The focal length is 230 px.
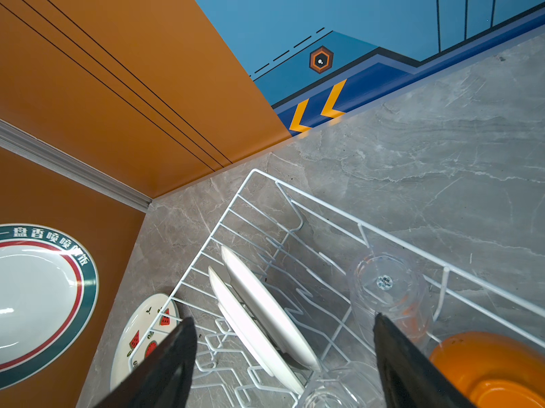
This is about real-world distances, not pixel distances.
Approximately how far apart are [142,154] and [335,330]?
653mm

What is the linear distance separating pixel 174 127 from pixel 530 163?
65.6 cm

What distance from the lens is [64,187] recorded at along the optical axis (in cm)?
70.1

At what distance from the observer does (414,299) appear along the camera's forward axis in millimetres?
185

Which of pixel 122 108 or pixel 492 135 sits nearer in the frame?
pixel 492 135

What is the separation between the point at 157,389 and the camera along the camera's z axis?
71 mm

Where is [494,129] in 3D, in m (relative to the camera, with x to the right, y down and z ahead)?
(0.311, -0.098, 0.300)

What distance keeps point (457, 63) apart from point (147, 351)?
0.797 metres

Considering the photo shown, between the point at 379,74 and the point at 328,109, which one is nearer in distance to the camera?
the point at 379,74

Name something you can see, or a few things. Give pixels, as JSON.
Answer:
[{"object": "dish rack", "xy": [322, 203]}, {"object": "clear tumbler", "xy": [386, 289]}]

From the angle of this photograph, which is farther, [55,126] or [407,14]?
[55,126]

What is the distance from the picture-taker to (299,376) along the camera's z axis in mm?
224

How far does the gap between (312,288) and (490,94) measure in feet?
1.264

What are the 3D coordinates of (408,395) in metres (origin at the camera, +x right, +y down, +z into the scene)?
(0.043, 0.057, 0.072)

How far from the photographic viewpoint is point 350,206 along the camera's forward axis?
1.240 feet

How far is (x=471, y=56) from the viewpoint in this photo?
14.73 inches

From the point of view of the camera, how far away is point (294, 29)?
37.8 cm

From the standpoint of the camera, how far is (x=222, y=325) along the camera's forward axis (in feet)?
1.402
